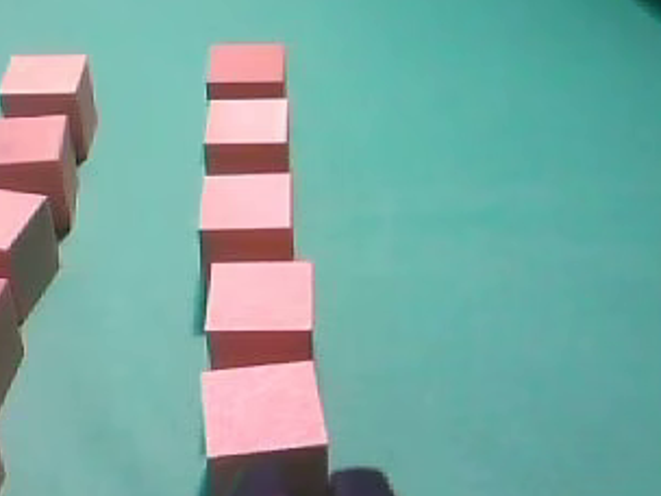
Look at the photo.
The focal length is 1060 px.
1. Estimate depth: the spot at (455,253).
~35.9 centimetres.
2. Estimate the camera's range to the spot at (490,75).
~45.6 centimetres.
3. I want to know how far the spot at (188,351) is from the camera.
~32.1 centimetres.
